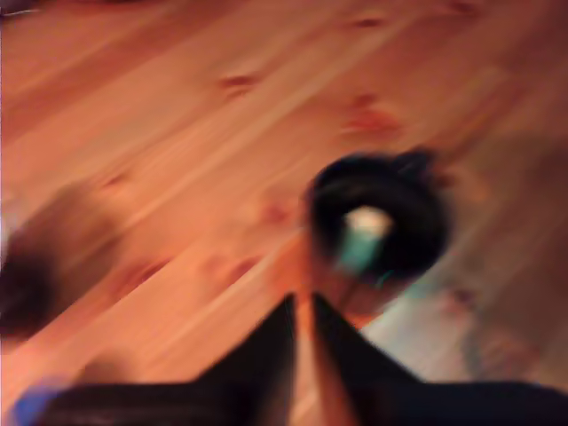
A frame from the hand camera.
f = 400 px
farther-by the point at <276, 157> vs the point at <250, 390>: 28.8 cm.
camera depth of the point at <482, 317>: 29.7 cm.
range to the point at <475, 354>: 28.5 cm.
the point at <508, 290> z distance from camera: 30.6 cm.
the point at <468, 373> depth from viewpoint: 28.0 cm.
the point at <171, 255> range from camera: 31.5 cm.
